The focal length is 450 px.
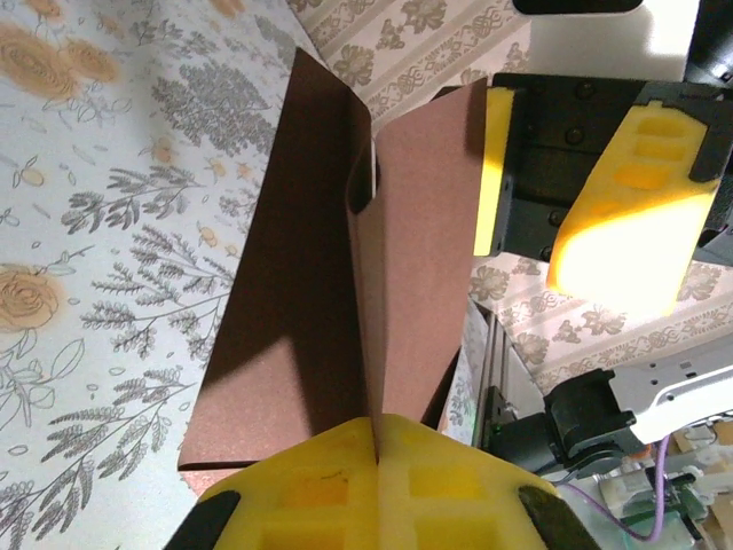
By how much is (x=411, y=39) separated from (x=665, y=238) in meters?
0.673

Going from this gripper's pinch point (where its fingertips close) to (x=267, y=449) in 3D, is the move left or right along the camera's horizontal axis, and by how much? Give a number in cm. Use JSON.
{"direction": "left", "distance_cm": 3.1}

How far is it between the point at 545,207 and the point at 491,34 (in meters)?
0.579

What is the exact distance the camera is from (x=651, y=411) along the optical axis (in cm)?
40.0

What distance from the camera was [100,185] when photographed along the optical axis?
240 mm

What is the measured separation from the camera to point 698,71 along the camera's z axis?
181 mm

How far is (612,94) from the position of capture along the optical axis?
0.475ft

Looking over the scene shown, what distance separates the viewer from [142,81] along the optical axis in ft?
1.009

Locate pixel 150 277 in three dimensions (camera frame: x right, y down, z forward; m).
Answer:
(-0.119, 0.001, 0.240)

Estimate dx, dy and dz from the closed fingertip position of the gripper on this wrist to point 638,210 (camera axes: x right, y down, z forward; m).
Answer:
(0.057, -0.049, 0.004)

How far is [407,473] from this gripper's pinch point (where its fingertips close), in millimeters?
25

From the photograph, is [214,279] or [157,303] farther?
[214,279]

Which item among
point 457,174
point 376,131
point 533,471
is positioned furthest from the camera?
point 376,131

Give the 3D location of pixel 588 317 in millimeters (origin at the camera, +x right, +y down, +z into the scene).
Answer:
(364, 71, 743)

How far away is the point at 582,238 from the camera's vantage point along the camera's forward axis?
98 millimetres

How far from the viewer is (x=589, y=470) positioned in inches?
16.88

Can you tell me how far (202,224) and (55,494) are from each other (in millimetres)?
172

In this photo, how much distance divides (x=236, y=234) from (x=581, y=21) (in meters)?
0.243

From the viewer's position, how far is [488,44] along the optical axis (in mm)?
644

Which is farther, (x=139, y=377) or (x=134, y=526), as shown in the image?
(x=139, y=377)

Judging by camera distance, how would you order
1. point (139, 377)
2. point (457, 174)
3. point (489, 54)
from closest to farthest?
point (457, 174) → point (139, 377) → point (489, 54)

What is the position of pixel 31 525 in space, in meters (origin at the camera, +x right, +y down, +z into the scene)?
(-0.118, 0.087, 0.154)

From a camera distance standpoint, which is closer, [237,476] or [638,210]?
[237,476]

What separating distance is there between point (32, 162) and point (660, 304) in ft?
0.870

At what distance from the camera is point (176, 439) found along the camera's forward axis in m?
0.211

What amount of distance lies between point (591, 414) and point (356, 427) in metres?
0.424

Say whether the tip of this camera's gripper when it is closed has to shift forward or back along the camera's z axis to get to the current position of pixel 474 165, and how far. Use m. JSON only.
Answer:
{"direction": "forward", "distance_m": 0.036}
